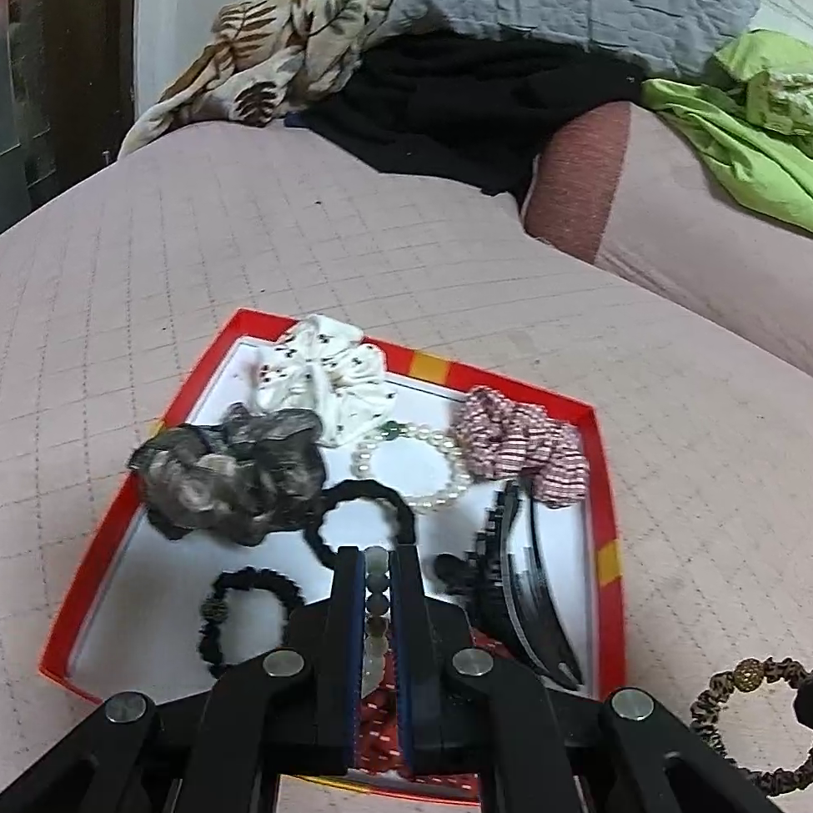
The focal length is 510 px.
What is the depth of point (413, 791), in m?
0.178
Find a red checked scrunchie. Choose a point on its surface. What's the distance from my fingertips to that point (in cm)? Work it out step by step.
Where the fingertips would meet: at (377, 564), depth ≈ 13.1 cm
Red checked scrunchie: at (505, 438), depth ≈ 29.6 cm
Ahead = object depth − fingertip depth = 29.6 − 13.1 = 16.5 cm
Right of the fingertips ≈ 7.5 cm
Down from the fingertips ≈ -3.1 cm
Straight-line distance = √(ahead² + right² + down²) = √(16.5² + 7.5² + (-3.1)²) = 18.4 cm
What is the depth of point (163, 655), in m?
0.209
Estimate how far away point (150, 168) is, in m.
0.554
